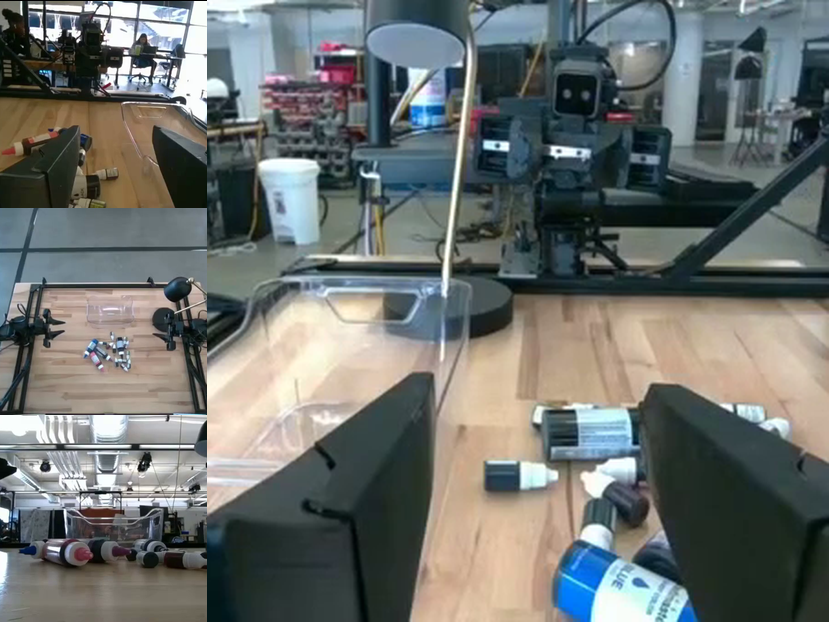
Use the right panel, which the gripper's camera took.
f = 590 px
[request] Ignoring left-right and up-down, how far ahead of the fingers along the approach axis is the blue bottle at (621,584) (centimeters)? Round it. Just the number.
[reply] 11
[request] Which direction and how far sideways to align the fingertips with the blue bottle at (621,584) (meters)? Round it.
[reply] right 0.05
